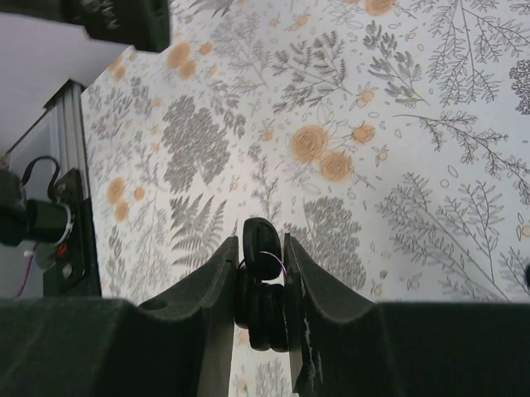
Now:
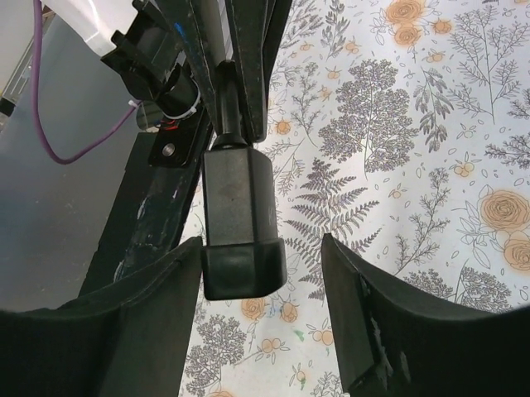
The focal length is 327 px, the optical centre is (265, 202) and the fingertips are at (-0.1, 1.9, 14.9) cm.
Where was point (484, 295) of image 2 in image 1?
[328, 216]
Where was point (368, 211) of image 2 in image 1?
[223, 212]
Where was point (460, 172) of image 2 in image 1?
[265, 138]
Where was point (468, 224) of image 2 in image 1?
[290, 171]
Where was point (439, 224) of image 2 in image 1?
[272, 186]
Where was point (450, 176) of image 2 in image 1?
[261, 145]
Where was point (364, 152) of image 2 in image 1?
[199, 170]
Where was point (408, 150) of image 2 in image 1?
[226, 146]
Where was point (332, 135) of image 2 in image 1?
[173, 174]
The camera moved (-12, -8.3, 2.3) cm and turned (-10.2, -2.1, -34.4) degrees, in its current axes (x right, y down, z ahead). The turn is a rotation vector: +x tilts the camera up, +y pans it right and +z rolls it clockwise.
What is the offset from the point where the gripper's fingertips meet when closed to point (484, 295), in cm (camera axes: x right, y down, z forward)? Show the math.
Same point in image 1: (328, 216)
Lens distortion: small
Corrected for the turn = (328, 216) rotated by (10.2, 2.1, 34.4) degrees = (338, 198)
Disparity in x = 338 - 484 = -146 px
Pixels from centre = 338 - 265 = 73 px
Depth = (focal length × move right - pixels from centre × move ahead) / disparity = (327 × (-12) - 73 × 2.3) / (-146) = (-3924 - 167.9) / (-146) = -4091.9 / (-146) = 28.0 cm
Right of the camera ≈ 19.0 cm
Down from the camera ≈ 8.2 cm
Offset = (right, down, depth) - fingertips = (19.0, 8.2, 28.0) - (-0.1, 1.9, 14.9) = (19.1, 6.3, 13.1) cm
Between the fingers? no
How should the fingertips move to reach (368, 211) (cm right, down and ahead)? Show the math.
Same point in image 1: (223, 212)
Lens distortion: small
Corrected for the turn = (223, 212) rotated by (10.2, 2.1, 34.4) degrees = (253, 135)
Disparity in x = 253 - 368 = -115 px
Pixels from centre = 253 - 265 = -12 px
Depth = (focal length × move right - pixels from centre × move ahead) / disparity = (327 × (-12) - (-12) × 2.3) / (-115) = (-3924 - (-27.6)) / (-115) = -3896.4 / (-115) = 33.9 cm
Right of the camera ≈ 10.8 cm
Down from the camera ≈ 1.0 cm
Offset = (right, down, depth) - fingertips = (10.8, 1.0, 33.9) - (-0.1, 1.9, 14.9) = (10.9, -0.9, 19.0) cm
Between the fingers? no
